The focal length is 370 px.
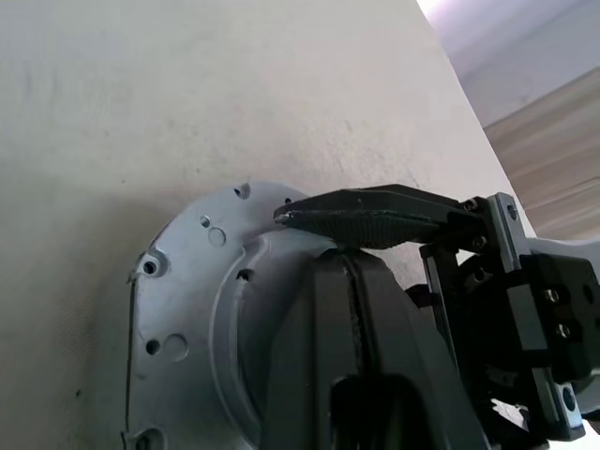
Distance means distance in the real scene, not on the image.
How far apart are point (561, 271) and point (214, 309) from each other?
0.107m

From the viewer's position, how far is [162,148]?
0.443ft

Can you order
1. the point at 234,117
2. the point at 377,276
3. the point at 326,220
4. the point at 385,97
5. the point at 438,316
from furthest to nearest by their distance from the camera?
the point at 385,97 > the point at 234,117 > the point at 438,316 > the point at 326,220 > the point at 377,276

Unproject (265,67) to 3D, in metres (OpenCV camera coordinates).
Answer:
(-0.020, -0.089, 0.200)

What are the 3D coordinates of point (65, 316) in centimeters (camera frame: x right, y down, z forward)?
(-6.2, 2.3, 9.5)

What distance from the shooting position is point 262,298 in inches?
3.73

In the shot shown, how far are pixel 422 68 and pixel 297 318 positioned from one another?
411 millimetres

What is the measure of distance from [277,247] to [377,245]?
4.1 centimetres

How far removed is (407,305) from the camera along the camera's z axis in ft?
0.232

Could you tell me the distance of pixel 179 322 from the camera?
0.084m

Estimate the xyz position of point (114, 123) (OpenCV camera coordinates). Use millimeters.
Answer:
(-65, -36, 125)

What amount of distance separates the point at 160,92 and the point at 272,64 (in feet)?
0.270

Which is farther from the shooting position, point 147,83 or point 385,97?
point 385,97

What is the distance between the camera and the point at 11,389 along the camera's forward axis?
0.272 ft

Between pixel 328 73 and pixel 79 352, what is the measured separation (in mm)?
219

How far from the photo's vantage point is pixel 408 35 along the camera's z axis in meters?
0.421

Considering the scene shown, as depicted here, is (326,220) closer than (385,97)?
Yes

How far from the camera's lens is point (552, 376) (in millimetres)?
106

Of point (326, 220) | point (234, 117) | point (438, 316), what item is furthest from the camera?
point (234, 117)

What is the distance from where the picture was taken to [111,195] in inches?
4.54

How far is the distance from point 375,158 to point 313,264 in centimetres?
17.9

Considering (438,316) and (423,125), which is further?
(423,125)

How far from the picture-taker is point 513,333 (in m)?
0.115
